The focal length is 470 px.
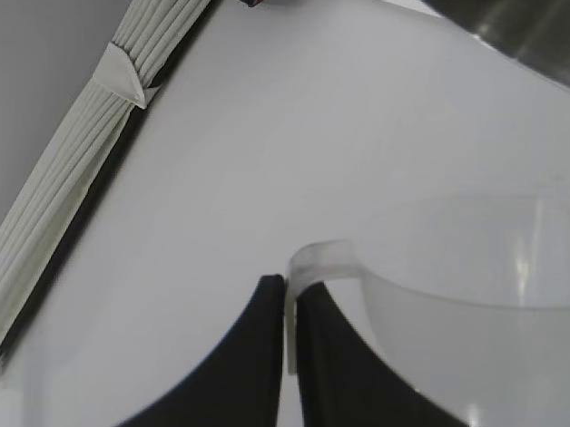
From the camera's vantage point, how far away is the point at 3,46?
0.840 metres

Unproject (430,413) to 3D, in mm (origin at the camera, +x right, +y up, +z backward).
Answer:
(20, -28, -65)

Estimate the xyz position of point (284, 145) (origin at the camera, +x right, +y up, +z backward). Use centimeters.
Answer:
(0.0, 9.2, -62.3)

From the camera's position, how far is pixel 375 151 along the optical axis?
530 mm

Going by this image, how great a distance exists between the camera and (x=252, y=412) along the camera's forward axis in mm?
64

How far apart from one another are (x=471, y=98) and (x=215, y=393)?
481mm

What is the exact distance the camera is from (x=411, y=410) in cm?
6.6

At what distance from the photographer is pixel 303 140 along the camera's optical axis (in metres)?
0.605

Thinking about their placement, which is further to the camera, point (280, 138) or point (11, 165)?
point (11, 165)

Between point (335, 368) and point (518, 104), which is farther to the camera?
point (518, 104)

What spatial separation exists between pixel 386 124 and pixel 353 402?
1.627 feet

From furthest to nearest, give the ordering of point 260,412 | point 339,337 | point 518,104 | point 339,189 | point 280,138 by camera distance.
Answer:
point 280,138
point 339,189
point 518,104
point 339,337
point 260,412

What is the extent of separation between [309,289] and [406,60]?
50.3cm

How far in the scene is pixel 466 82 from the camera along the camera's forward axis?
490 mm

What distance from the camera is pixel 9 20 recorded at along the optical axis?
32.65 inches

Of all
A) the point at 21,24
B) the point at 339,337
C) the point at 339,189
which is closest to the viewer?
the point at 339,337

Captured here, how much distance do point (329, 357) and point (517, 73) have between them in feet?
1.512

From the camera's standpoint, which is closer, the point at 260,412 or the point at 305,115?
the point at 260,412

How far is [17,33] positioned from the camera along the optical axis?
84.6cm

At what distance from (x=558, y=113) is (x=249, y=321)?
1.376ft

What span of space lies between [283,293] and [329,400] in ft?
0.136

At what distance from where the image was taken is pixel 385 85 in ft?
1.820

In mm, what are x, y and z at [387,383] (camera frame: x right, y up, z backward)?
(16, -27, -75)
